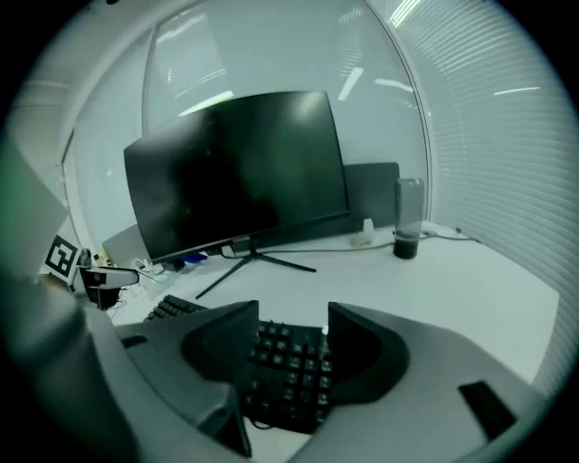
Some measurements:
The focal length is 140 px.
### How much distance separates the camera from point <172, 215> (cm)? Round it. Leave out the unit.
28

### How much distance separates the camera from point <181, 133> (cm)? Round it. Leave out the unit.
24

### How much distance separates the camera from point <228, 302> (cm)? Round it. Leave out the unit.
28

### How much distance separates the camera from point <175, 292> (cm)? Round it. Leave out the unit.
33

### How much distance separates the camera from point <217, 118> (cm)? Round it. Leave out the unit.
25

